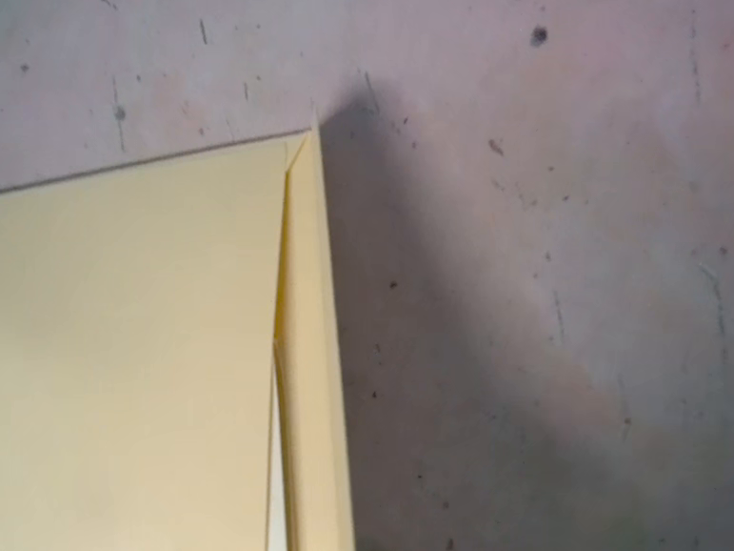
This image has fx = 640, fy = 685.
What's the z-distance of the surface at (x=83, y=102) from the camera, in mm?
166 mm
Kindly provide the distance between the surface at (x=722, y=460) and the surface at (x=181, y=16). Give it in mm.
144 mm
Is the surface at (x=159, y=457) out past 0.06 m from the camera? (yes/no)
yes
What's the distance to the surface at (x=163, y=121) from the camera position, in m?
0.16 m
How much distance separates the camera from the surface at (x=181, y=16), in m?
0.16 m
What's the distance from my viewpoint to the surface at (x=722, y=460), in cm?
11 cm
